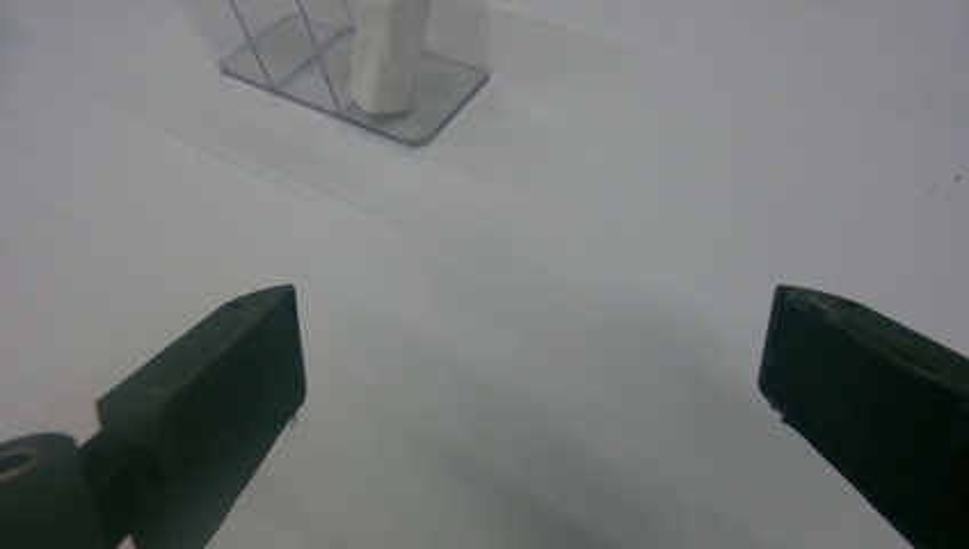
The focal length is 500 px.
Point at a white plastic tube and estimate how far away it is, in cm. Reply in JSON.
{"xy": [382, 40], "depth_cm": 16.6}
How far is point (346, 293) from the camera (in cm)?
16.6
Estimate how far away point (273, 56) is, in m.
0.204
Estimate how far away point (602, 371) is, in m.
0.146
